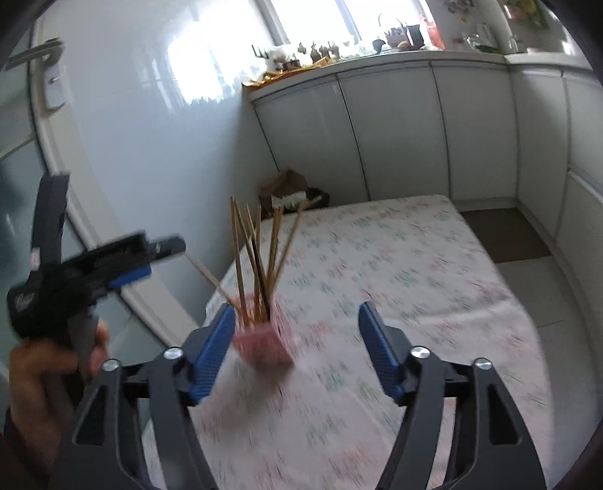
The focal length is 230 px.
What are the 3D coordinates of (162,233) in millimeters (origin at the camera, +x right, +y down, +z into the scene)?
(-340, -42, 516)

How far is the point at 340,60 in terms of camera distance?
3.570 feet

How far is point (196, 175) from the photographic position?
0.626 meters

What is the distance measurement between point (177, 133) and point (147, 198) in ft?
0.739

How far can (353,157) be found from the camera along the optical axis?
0.939 meters

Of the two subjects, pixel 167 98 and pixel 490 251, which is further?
pixel 490 251

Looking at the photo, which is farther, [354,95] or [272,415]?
[354,95]

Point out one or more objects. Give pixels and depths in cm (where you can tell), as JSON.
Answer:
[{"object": "dark chopstick", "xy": [260, 274]}, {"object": "glossy white wall", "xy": [151, 151], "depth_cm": 47.2}]

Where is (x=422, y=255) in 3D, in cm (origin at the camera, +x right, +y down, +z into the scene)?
(24.4, 1.1, 40.9)

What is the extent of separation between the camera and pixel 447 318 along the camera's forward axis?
286 millimetres

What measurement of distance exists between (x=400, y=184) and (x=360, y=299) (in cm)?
76.3

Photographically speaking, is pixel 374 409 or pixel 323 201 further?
pixel 323 201

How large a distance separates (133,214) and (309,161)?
0.790 m

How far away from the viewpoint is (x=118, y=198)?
0.395 meters

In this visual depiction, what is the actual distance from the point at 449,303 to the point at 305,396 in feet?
0.852

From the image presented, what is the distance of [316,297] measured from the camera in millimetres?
418

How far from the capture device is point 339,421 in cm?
22.5

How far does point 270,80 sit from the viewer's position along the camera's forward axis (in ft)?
2.671
